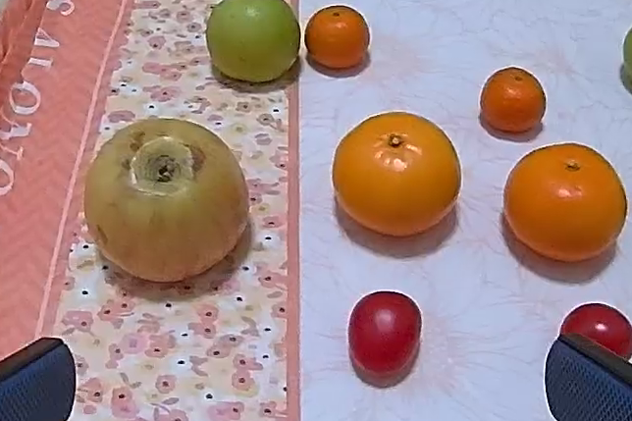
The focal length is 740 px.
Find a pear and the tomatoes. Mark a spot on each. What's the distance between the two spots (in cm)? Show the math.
Pear: at (165, 198), depth ≈ 29.2 cm
Tomatoes: at (385, 334), depth ≈ 28.8 cm
Difference in the image plane ≈ 10.3 cm
Depth difference = 29.2 - 28.8 = 0.4 cm
Straight-line distance = sqrt(difference in the image plane^2 + depth difference^2) = sqrt(10.3^2 + 0.4^2) = 10.3 cm
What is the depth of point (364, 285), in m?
0.328
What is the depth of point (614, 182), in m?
0.319
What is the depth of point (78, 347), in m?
0.302
